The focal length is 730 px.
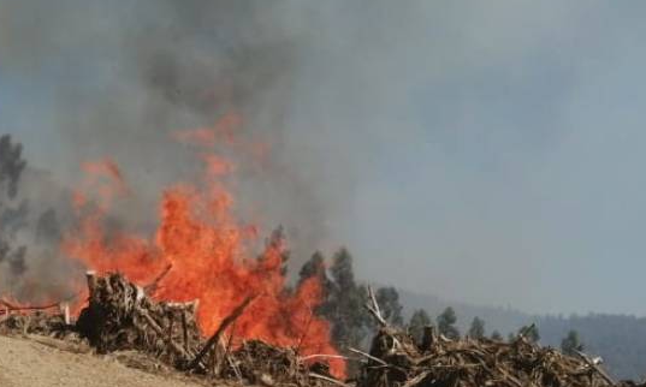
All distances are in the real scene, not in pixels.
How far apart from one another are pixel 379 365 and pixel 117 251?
67.3 ft

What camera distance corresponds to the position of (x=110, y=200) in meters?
51.4

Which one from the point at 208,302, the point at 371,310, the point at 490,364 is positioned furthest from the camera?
the point at 208,302

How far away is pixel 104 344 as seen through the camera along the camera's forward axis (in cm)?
1479

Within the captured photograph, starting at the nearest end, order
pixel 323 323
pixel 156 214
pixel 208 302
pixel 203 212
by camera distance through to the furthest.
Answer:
1. pixel 208 302
2. pixel 203 212
3. pixel 323 323
4. pixel 156 214

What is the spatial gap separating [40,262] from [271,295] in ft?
160

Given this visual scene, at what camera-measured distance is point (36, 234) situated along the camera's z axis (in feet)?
241

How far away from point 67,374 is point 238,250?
1552cm

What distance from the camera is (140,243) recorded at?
30.6m

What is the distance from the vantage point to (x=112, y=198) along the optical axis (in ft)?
167

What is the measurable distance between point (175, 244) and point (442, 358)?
16549mm

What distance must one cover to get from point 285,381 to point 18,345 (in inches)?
212

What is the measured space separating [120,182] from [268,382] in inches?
1420

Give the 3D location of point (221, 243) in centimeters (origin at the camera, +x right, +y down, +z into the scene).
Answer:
(-369, 182, 2638)

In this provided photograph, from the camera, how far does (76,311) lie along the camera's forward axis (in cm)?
2851

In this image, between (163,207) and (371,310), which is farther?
(163,207)

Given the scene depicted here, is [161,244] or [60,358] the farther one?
[161,244]

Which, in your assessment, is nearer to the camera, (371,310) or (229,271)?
(371,310)

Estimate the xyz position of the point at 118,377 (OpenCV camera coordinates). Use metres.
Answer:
(-3.40, 3.07, 11.83)

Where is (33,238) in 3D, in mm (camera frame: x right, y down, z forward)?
(-30190, 4696, 73652)

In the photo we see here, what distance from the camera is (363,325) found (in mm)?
69869

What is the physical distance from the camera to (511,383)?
36.5 feet

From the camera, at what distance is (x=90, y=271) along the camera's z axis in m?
15.7
